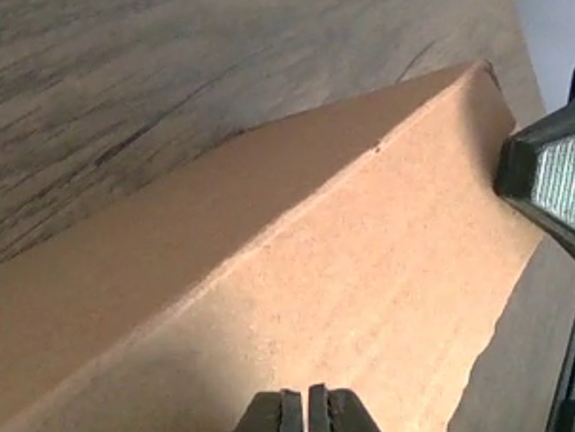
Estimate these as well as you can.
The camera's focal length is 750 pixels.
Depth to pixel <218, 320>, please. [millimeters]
100 mm
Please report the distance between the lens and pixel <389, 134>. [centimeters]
15.3 cm
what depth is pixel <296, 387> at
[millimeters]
108 mm
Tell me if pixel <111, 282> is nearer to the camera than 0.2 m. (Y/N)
Y
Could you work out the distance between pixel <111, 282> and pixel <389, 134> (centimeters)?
6.6 cm
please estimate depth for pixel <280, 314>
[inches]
4.3 in
